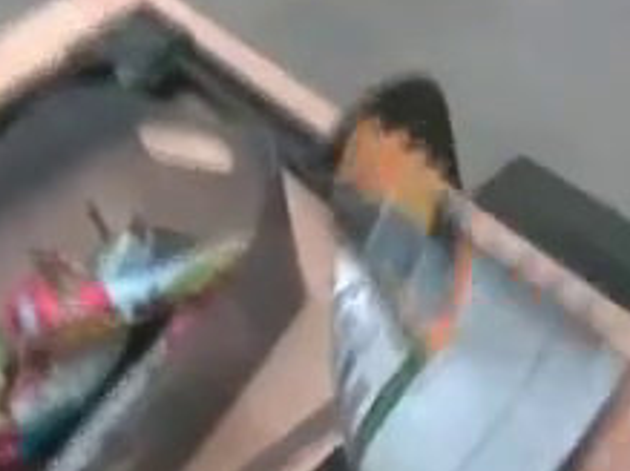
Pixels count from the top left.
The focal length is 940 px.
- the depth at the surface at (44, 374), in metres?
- Its depth is about 0.380 meters.
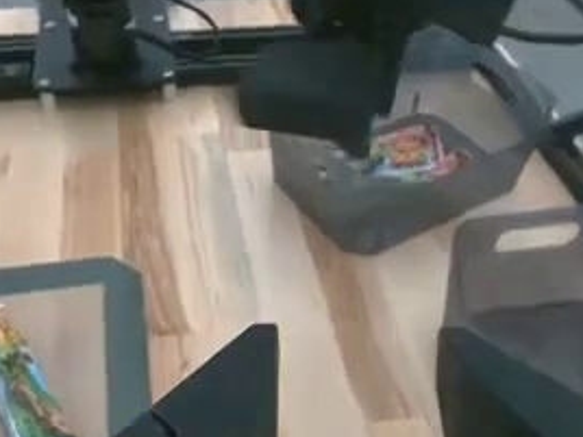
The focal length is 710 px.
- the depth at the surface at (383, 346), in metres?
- Its depth is about 0.452 meters.
